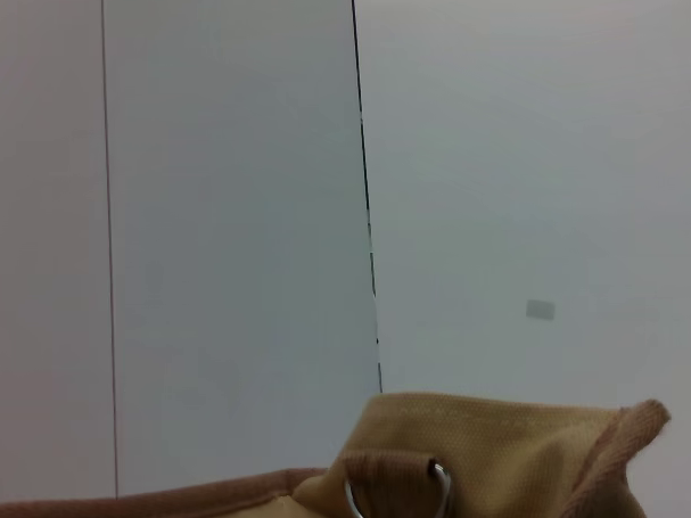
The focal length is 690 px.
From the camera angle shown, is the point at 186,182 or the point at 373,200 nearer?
the point at 186,182

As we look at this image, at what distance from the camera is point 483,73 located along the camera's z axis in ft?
2.647

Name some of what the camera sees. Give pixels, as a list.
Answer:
- metal ring (395, 501)

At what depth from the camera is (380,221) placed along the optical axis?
32.98 inches

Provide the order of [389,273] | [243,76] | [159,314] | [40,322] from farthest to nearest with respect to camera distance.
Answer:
1. [389,273]
2. [243,76]
3. [159,314]
4. [40,322]

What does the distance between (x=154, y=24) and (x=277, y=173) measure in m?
0.185

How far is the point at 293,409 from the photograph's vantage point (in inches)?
26.69

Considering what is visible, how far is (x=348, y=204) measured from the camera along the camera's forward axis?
81.3cm

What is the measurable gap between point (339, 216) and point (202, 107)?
0.225 m

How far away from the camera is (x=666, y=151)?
0.728 meters

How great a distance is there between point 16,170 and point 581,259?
55.5 cm

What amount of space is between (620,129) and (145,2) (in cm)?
49.3

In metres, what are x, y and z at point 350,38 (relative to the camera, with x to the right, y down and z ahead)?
(0.006, -0.273, 0.860)

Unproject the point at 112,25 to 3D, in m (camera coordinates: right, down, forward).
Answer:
(-0.185, -0.185, 0.551)

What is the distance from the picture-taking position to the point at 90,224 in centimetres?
51.1

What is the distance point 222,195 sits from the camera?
0.633 metres

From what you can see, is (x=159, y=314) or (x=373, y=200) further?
(x=373, y=200)

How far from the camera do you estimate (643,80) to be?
2.430ft
